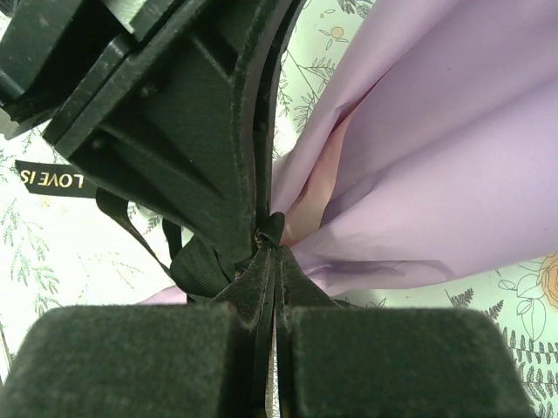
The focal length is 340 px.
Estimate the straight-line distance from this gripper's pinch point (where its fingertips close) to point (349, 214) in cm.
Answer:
4.5

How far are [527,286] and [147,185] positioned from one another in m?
0.229

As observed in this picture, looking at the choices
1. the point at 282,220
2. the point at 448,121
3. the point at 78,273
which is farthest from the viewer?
the point at 78,273

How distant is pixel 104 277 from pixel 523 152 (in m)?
0.267

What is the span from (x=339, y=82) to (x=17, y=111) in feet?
0.451

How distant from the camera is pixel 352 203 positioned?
0.636 ft

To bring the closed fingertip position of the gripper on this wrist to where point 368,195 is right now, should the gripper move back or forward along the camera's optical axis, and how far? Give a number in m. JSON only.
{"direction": "forward", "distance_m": 0.027}

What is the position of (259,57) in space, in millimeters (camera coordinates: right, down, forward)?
(-6, -39, 88)

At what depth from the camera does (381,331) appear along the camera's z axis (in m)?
0.033

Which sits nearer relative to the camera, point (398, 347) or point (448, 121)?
point (398, 347)

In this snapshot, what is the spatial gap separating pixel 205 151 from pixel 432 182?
111mm

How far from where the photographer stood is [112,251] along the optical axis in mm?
250

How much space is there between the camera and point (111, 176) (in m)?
0.116

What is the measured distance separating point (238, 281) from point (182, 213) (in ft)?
0.154

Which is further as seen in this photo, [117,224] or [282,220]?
[117,224]

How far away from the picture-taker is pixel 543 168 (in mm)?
150

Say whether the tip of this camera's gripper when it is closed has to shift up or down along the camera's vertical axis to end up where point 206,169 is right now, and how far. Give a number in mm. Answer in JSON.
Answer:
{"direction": "up", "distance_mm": 32}

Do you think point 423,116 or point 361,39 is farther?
point 423,116

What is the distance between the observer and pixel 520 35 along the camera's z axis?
0.697 feet

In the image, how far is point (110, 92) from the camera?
0.091 meters

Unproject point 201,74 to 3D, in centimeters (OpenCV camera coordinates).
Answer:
(-2.1, -3.6, 9.2)

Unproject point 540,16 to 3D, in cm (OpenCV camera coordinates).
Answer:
(16.2, -11.9, 21.2)

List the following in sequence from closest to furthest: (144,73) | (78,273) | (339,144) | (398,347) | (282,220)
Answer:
(398,347) < (144,73) < (282,220) < (339,144) < (78,273)

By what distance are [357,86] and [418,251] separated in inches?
3.45

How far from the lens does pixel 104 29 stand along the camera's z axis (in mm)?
87

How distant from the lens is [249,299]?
8.5 cm

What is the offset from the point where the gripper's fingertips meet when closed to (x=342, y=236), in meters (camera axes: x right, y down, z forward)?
(0.032, -0.005, 0.021)
